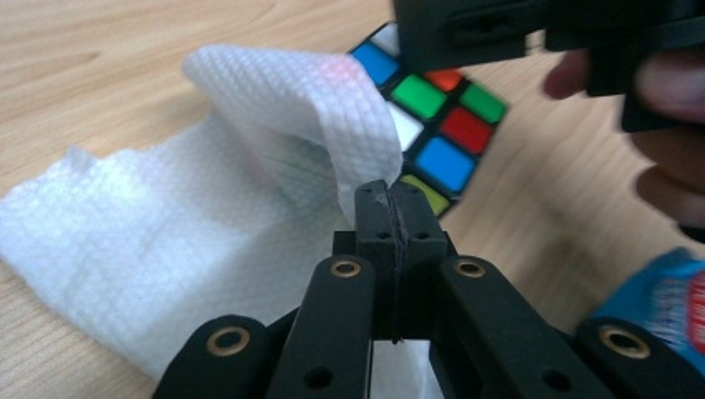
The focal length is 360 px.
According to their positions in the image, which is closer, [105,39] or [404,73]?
[404,73]

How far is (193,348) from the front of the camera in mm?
55

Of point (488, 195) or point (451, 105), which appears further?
point (488, 195)

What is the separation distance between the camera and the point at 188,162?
14.1cm

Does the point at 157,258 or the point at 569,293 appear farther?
the point at 569,293

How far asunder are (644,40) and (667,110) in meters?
0.023

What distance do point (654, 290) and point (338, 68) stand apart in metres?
0.126

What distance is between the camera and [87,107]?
141 millimetres

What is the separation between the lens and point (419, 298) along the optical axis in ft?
0.242

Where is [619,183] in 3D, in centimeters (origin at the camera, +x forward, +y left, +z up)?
(22.5, -16.8, 1.0)

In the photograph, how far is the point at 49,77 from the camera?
142mm

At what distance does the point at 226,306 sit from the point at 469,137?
0.300 ft

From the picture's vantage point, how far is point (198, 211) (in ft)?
0.432

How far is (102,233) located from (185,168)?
0.119 feet

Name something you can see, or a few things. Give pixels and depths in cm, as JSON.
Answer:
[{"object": "wipe", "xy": [207, 216], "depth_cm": 13.1}]

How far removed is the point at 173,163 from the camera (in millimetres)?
139

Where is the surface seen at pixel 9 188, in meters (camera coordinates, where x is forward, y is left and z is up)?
(0.118, 0.113, 0.004)

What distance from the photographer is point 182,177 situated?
137mm
